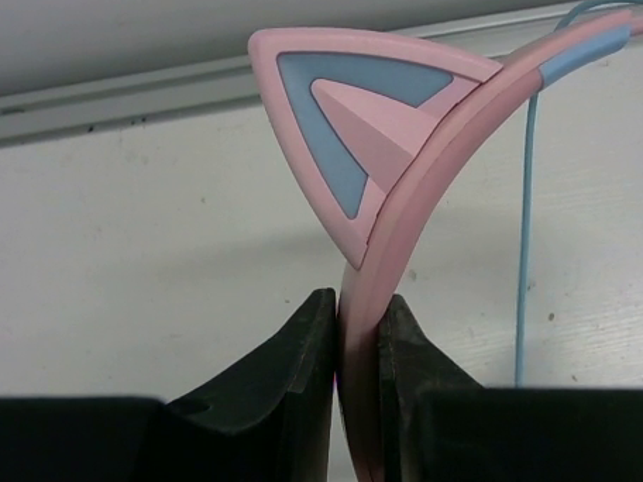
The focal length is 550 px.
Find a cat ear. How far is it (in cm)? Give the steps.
Location: (354, 100)
Opposite edges: (251, 39), (415, 156)
Size in pixels = sqrt((415 - 251)**2 + (156 - 39)**2) = 201 px
Actual size ~ 4.1 cm
Depth = focal length * actual size / size in pixels = 550 * 4.1 / 201 = 11.2 cm
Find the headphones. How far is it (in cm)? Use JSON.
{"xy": [380, 116], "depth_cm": 11.6}
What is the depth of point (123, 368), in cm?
41.9
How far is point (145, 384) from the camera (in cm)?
41.6
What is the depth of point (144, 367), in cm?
41.9
